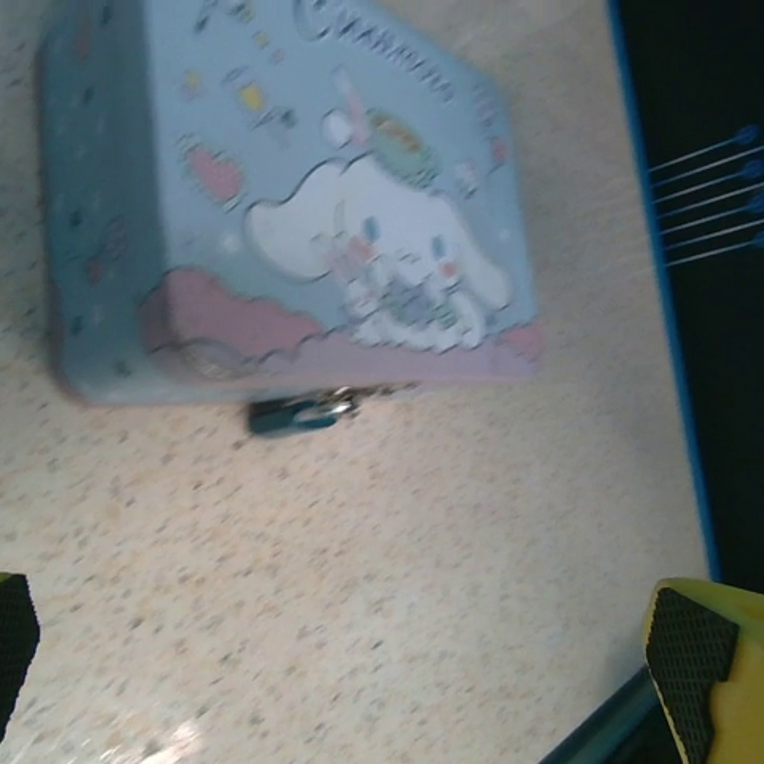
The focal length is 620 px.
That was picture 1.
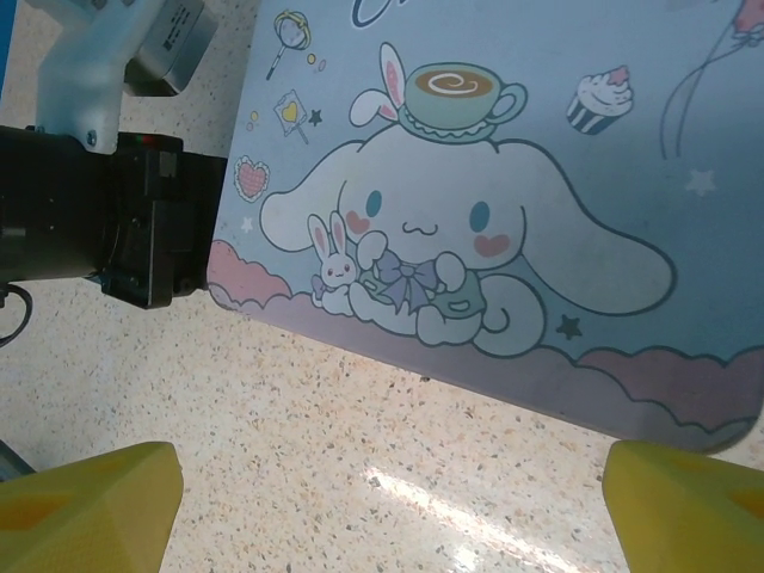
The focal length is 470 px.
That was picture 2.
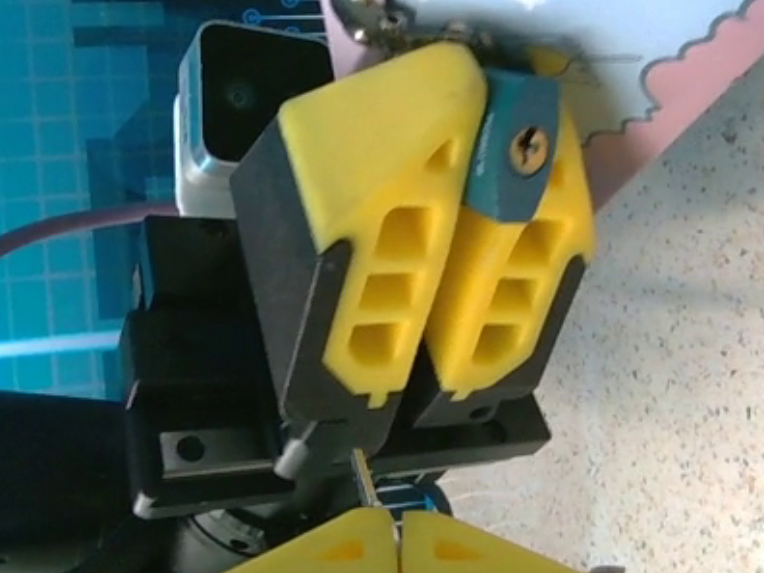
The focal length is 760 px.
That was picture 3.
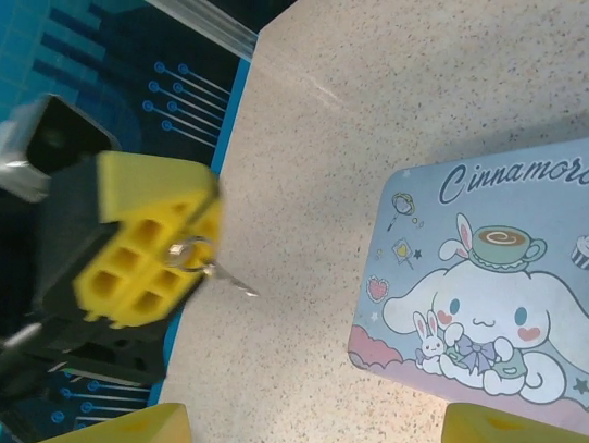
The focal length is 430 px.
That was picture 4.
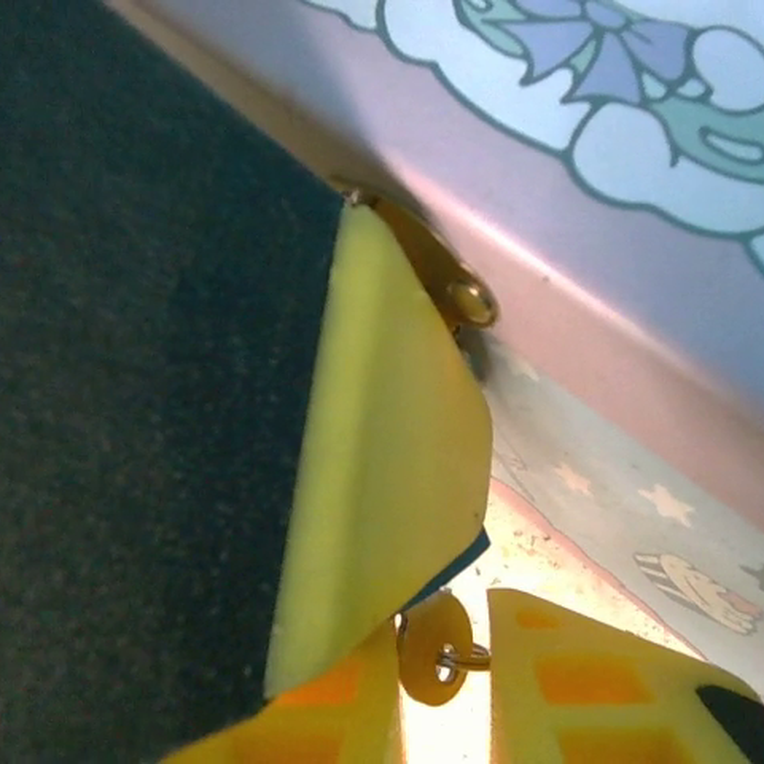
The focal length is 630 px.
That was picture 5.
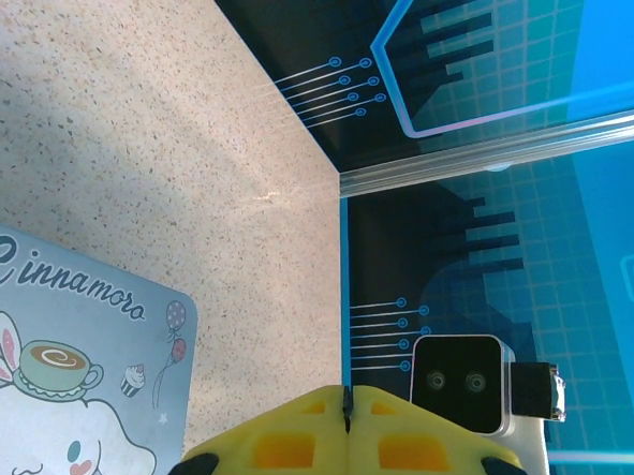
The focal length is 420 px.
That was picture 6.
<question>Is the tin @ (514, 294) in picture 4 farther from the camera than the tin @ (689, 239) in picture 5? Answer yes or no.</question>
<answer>yes</answer>
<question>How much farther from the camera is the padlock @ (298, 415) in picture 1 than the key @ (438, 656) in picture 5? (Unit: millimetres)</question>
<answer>132 mm</answer>
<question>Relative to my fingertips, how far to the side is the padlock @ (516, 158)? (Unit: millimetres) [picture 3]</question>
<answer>right by 19 mm</answer>
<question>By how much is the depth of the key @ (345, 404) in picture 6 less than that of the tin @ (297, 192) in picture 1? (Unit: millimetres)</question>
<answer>88 mm</answer>
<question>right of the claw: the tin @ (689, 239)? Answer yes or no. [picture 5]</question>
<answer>yes</answer>
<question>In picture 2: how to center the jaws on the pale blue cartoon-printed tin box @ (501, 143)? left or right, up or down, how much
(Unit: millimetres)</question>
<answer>right by 29 mm; up by 53 mm</answer>
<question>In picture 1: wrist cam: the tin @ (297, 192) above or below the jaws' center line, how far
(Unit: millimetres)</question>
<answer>up by 42 mm</answer>
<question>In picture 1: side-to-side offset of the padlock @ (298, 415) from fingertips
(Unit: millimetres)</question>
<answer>left by 13 mm</answer>
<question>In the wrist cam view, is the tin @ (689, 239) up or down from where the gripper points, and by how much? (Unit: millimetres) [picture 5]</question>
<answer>up by 58 mm</answer>
